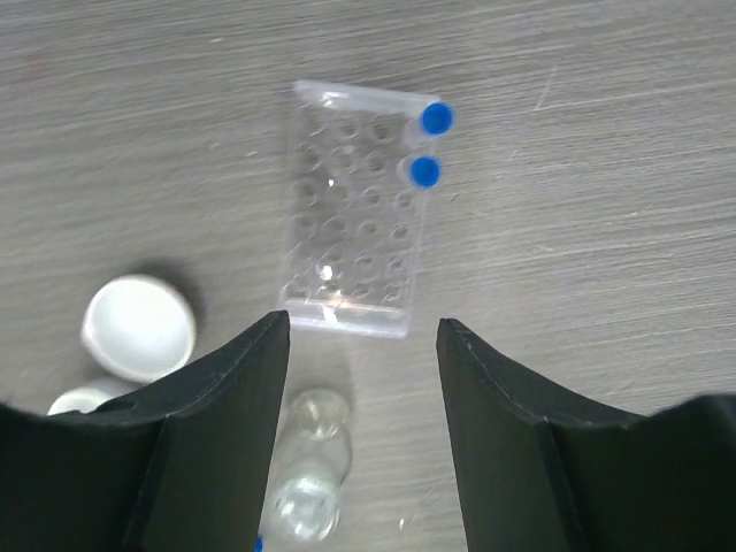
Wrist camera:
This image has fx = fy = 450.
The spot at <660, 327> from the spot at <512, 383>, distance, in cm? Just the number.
26.9

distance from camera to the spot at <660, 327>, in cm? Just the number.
30.0

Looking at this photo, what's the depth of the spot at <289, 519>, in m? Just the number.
0.226

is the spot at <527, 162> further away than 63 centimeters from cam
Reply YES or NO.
NO

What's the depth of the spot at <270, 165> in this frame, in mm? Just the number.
268

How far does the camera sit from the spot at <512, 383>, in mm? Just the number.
89

